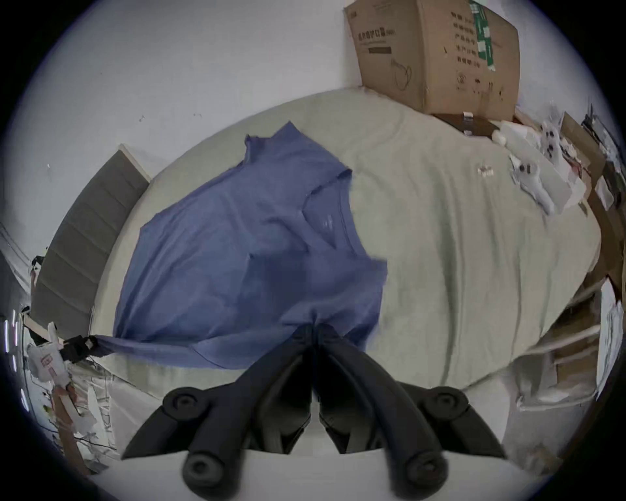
(1) depth from camera for the spot at (367, 241)
Use meters.
Solution: 0.23
(2) depth from camera for the spot at (332, 343)
Use meters.
Solution: 0.08
(3) depth from camera for the spot at (242, 186)
Use meters.
Solution: 0.36
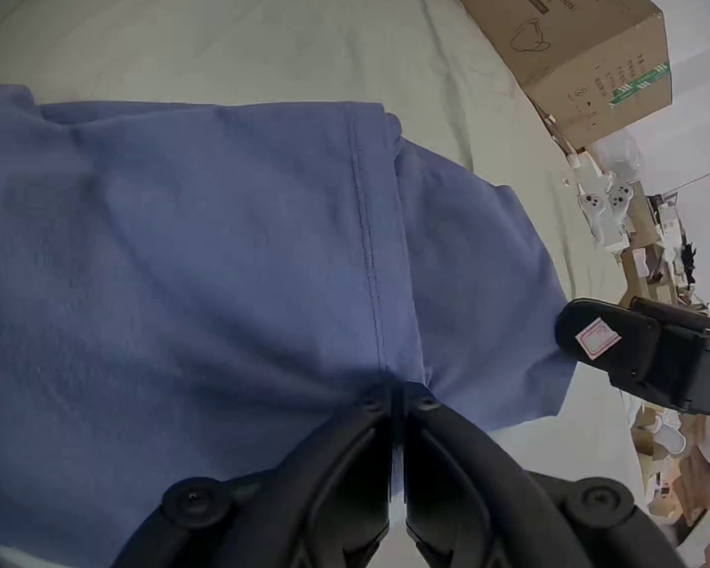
(4) depth from camera for the spot at (440, 127)
Use meters.
Solution: 0.22
(5) depth from camera for the spot at (551, 224)
Use meters.
Solution: 0.31
(6) depth from camera for the spot at (594, 328)
Use meters.
Solution: 0.11
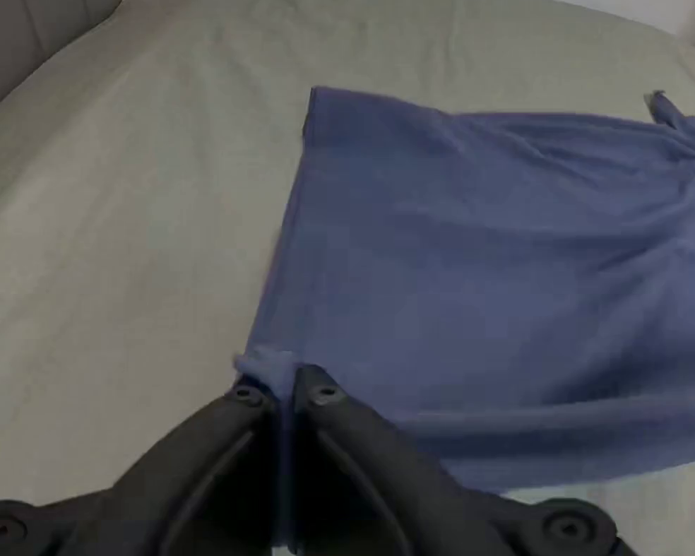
(7) depth from camera for the spot at (600, 39)
Use meters.
Solution: 0.55
(8) depth from camera for the spot at (604, 292)
Use meters.
Solution: 0.26
(9) depth from camera for the spot at (107, 78)
Use meters.
Solution: 0.42
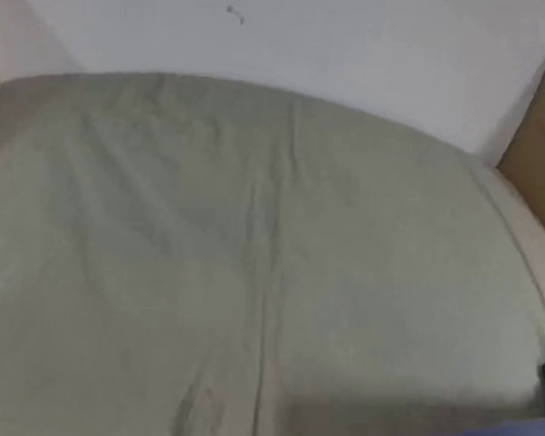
(10) depth from camera for the spot at (72, 292)
Use meters.
Solution: 0.24
(11) depth from camera for the spot at (238, 348)
Use meters.
Solution: 0.24
(12) depth from camera for the spot at (362, 36)
Use meters.
Solution: 0.79
